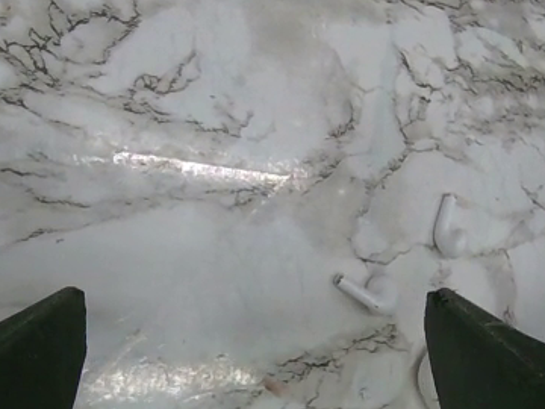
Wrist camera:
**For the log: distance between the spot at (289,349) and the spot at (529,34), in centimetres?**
Just about 22.7 centimetres.

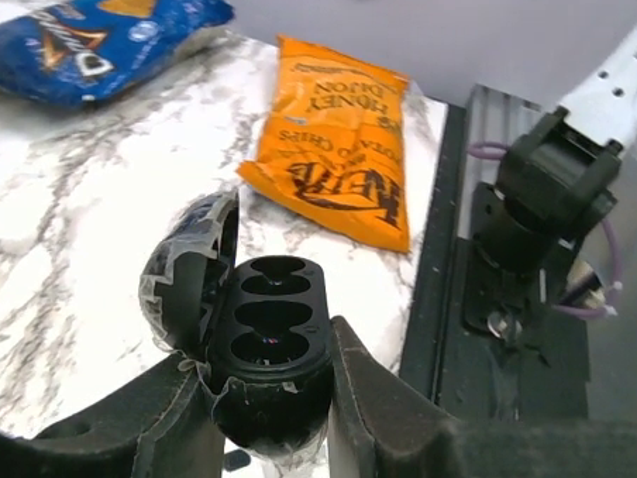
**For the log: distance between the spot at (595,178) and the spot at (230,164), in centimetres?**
Just about 32.0 centimetres.

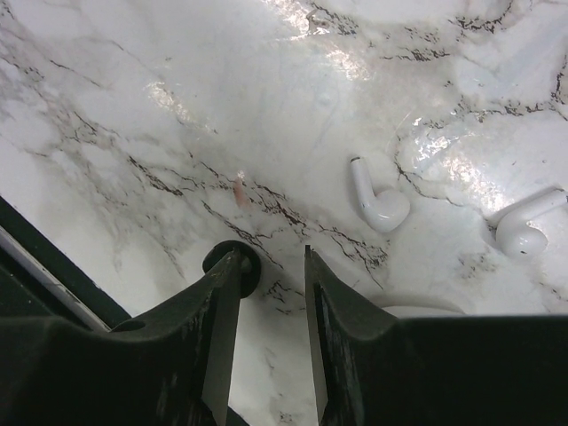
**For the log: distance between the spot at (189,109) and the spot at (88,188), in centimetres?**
Just about 6.6 centimetres.

